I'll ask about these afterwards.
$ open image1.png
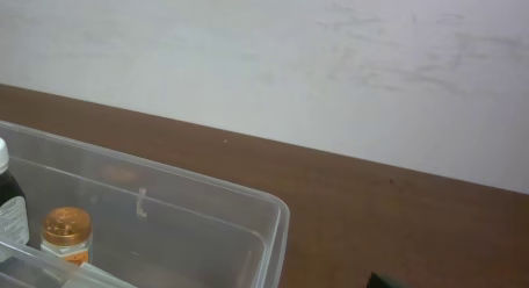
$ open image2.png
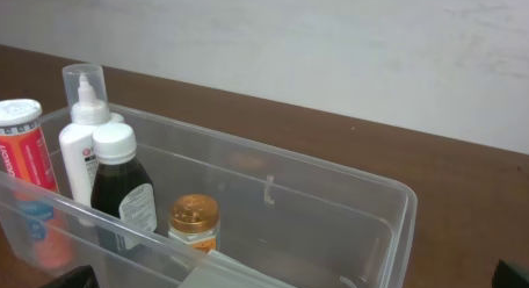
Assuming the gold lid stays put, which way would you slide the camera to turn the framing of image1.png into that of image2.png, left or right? left
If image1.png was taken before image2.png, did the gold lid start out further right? no
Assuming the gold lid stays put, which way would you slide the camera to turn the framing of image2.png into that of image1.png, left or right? right
